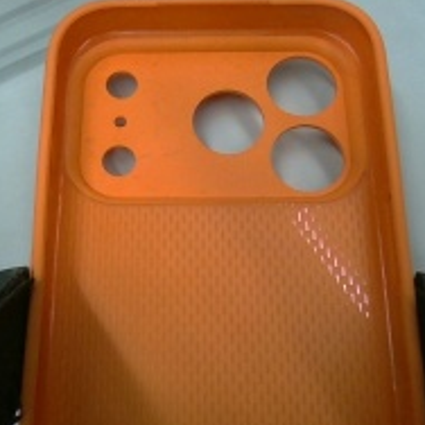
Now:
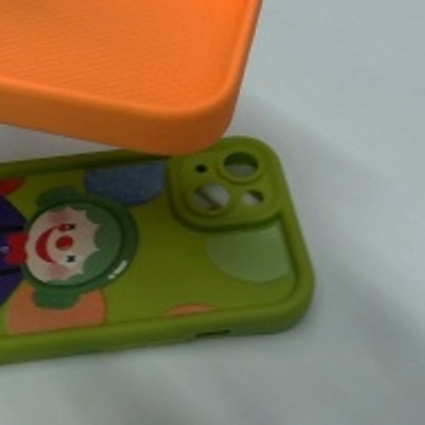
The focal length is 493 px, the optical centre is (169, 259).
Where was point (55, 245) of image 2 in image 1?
out of view
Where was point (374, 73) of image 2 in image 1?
out of view
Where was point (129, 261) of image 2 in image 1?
out of view
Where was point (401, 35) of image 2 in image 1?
out of view
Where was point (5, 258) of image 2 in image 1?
out of view
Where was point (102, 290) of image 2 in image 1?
out of view
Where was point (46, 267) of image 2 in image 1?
out of view
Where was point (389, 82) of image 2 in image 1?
out of view
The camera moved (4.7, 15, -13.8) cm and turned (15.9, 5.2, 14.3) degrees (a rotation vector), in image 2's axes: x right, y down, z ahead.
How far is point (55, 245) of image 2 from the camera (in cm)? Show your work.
Match in image 1: out of view, so can't triangulate
Depth by eye ≈ 16.4 cm
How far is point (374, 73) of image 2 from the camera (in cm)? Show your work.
Match in image 1: out of view, so can't triangulate
Depth by eye ≈ 21.9 cm
